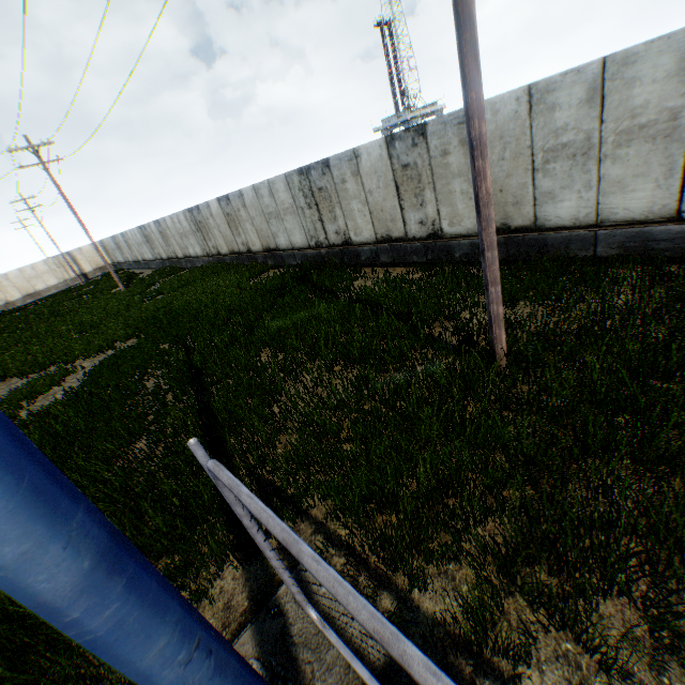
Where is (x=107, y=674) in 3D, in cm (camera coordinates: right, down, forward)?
(-214, 303, 313)

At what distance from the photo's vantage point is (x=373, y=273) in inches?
449

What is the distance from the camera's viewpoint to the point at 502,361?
17.5 ft

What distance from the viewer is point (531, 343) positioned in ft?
18.3

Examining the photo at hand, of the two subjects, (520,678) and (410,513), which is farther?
(410,513)

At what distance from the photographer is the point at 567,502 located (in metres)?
3.36

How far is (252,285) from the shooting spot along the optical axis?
14.4 meters

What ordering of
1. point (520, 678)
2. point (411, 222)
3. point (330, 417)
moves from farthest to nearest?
1. point (411, 222)
2. point (330, 417)
3. point (520, 678)

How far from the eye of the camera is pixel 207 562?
13.2 feet

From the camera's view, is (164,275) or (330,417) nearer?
(330,417)

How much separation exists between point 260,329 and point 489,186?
6850 millimetres

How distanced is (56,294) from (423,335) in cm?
4388

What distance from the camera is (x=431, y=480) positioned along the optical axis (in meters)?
3.84

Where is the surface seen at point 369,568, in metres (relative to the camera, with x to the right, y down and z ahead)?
(0.28, 2.34, 3.54)

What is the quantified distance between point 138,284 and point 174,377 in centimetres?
1884

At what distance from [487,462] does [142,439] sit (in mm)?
5885

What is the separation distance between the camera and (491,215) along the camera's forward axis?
4328mm

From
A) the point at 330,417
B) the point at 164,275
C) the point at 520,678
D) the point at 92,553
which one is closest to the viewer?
the point at 92,553

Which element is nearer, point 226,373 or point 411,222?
point 226,373

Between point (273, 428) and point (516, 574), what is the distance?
3.81 metres

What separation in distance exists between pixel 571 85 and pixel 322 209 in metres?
7.91

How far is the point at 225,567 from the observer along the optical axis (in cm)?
402

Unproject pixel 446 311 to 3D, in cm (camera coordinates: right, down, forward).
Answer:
(238, -70, 780)
